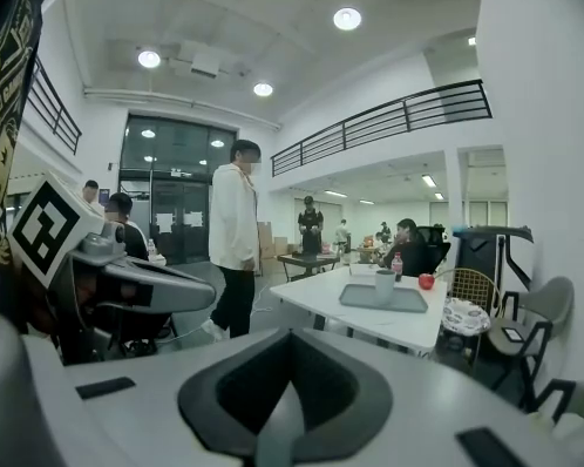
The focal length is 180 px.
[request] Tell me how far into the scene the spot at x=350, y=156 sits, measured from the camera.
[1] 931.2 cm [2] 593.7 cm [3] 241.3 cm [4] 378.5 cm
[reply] 4
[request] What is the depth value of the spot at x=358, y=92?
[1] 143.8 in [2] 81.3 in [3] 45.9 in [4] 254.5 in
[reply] 1
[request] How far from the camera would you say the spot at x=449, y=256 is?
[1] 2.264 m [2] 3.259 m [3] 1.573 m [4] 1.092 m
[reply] 1
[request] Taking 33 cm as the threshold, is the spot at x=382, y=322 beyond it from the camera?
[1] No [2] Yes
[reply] 2
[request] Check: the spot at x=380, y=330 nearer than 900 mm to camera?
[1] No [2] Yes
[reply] 2
